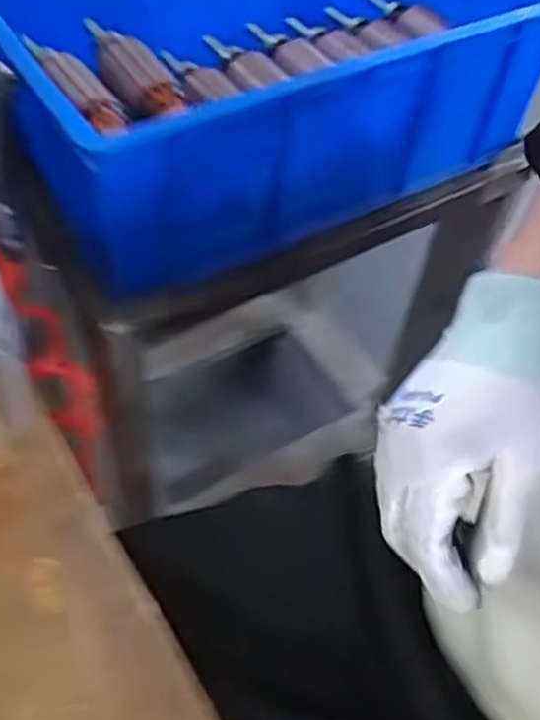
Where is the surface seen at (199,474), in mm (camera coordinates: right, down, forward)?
(-123, 195, 1248)

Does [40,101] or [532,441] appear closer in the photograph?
[532,441]

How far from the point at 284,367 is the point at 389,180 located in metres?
0.653

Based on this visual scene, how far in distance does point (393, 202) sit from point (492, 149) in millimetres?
120

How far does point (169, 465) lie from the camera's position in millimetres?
1226

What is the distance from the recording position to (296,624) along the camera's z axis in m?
0.534

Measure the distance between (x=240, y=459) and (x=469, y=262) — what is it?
54.8 cm

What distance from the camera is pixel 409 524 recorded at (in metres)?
0.329

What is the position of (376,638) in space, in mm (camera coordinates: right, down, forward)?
(76, 197, 527)

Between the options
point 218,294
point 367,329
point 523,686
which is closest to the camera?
point 523,686

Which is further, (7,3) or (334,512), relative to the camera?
(7,3)

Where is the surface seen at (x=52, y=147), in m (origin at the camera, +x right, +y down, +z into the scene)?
(-0.160, -0.158, 0.504)

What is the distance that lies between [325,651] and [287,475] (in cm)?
57.2

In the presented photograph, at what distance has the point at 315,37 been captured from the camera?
68.7 cm

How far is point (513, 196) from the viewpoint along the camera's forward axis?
780 mm

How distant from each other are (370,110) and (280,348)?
0.754 meters

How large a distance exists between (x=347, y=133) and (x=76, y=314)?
283mm

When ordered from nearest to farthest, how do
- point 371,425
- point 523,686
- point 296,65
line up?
point 523,686 < point 296,65 < point 371,425

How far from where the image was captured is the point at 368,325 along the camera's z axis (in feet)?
4.159

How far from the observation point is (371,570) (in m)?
0.554

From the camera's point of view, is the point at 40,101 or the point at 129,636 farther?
the point at 40,101

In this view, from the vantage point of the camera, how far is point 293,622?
534 millimetres

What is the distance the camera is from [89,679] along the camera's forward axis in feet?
1.246
